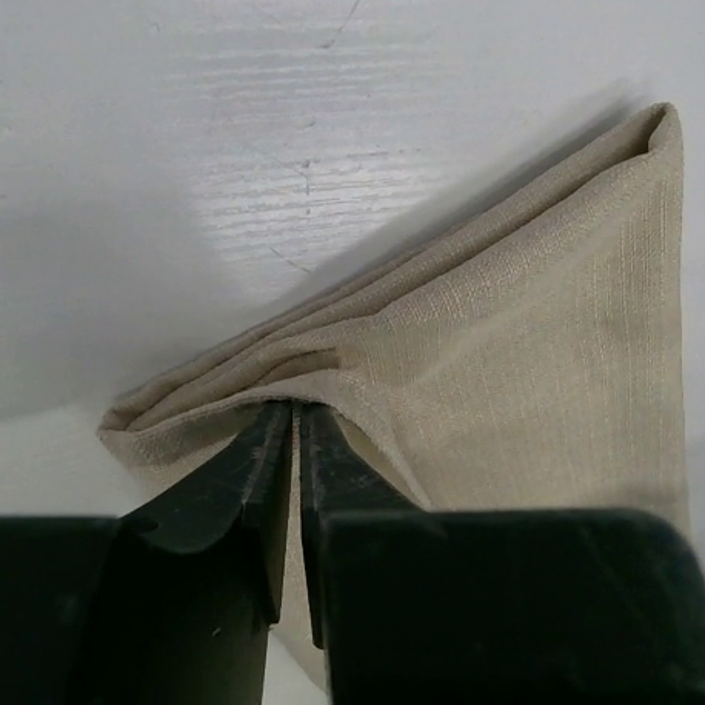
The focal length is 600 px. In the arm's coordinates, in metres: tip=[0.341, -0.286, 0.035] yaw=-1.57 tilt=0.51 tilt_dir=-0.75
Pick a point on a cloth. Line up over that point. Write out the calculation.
Cloth: pixel (497, 367)
Going straight down, the gripper lands at: (278, 380)
Error right in the image ≈ 0.076 m
Error up in the image ≈ -0.016 m, ignoring height (the point only appears above the landing spot because of the viewpoint)
Image right, in the arm's axes = (cos(yaw), sin(yaw)) = (cos(-1.57), sin(-1.57)) = (0.001, -1.000)
Image up, in the arm's axes = (-sin(yaw), cos(yaw)) = (1.000, 0.001)
Move = error right * image right + error up * image up = 0.076 * (0.001, -1.000) + (-0.016) * (1.000, 0.001) = (-0.016, -0.076) m
Goal = tip + move = (0.341, -0.286) + (-0.016, -0.076) = (0.325, -0.362) m
Distance to move = sqrt((-0.016)^2 + (-0.076)^2) = 0.078 m
Lined up already (within 0.02 m)? 0.078 >= 0.02, so no
